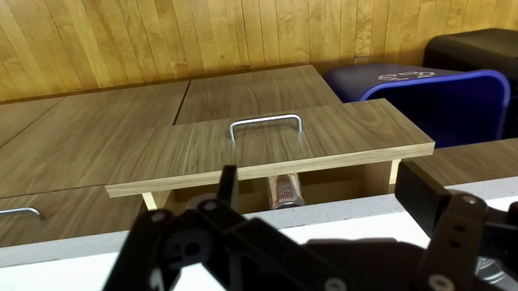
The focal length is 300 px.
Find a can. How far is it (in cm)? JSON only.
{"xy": [285, 192], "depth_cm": 44.4}
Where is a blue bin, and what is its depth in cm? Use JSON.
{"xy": [452, 101], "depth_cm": 80.5}
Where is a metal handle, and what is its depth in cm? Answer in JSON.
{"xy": [285, 116], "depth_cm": 44.6}
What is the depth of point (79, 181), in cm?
57.3
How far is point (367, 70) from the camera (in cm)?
102.0
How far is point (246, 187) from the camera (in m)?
0.54
